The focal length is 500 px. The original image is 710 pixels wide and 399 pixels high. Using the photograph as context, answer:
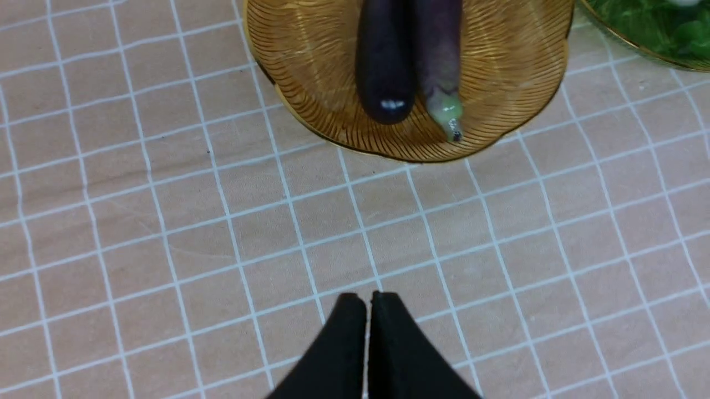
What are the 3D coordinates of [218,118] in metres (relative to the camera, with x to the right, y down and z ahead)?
(-0.108, -0.069, 0.393)

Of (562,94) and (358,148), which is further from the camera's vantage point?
(562,94)

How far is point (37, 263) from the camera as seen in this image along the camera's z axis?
368 millimetres

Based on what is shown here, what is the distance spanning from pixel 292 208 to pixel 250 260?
50 mm

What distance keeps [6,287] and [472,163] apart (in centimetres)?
36.0

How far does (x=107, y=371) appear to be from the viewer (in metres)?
0.357

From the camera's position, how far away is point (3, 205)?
374mm

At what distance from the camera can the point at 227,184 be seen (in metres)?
0.384

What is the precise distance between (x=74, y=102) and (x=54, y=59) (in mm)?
40

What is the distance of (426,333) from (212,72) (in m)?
0.263

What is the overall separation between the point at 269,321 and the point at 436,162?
16.9 cm

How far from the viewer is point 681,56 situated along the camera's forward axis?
0.418m

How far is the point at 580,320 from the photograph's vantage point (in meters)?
0.385

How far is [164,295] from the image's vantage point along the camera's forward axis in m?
0.368

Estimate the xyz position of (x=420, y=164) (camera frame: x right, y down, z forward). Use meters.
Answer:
(0.050, -0.033, 0.394)

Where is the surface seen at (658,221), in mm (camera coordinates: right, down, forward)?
(241, 13, 403)

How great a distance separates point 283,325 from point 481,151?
0.205 metres

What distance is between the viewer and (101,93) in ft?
1.288

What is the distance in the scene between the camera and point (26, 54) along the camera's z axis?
1.293ft
